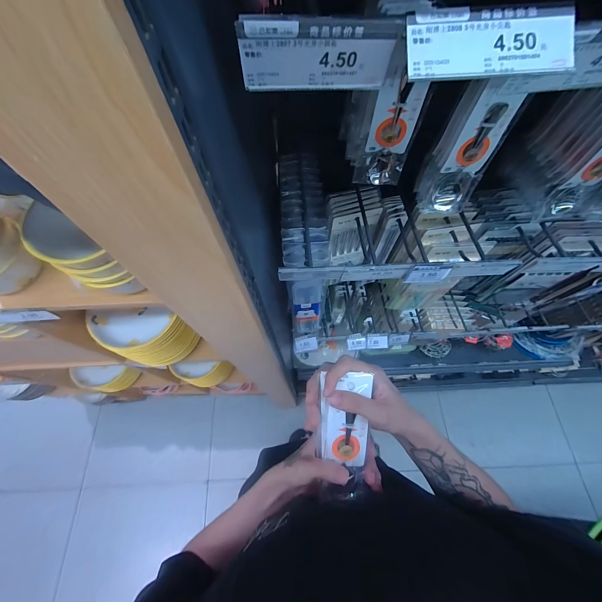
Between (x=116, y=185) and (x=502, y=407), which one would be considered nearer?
(x=116, y=185)

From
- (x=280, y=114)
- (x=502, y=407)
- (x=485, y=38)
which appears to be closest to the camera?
(x=485, y=38)

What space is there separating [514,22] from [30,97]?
25.5 centimetres

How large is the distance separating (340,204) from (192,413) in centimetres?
144.1

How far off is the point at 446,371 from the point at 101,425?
182.2 centimetres

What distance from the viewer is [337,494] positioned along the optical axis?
34.9 cm

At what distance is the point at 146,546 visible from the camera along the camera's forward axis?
1324mm

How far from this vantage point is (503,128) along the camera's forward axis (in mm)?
303

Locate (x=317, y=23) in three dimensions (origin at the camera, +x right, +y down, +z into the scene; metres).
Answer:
(0.010, -0.166, 0.168)

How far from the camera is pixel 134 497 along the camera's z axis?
1419 mm

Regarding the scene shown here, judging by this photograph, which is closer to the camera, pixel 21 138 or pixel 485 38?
pixel 21 138

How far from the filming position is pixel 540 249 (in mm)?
556

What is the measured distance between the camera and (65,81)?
0.336ft

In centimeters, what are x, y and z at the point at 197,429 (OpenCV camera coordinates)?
(-55.3, 68.7, 149.9)

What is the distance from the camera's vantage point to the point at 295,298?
1.847ft

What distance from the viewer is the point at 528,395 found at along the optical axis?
1613 mm

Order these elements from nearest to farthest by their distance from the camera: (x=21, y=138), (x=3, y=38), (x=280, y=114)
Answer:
(x=3, y=38), (x=21, y=138), (x=280, y=114)

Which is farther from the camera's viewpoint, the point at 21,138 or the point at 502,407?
the point at 502,407

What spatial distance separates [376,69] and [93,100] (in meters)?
0.180

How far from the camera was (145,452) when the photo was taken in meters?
1.484

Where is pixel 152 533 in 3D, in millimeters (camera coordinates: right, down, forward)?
(-716, 1119, 1349)

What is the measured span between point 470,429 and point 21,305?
2.172 meters

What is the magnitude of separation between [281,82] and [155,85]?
0.119 m
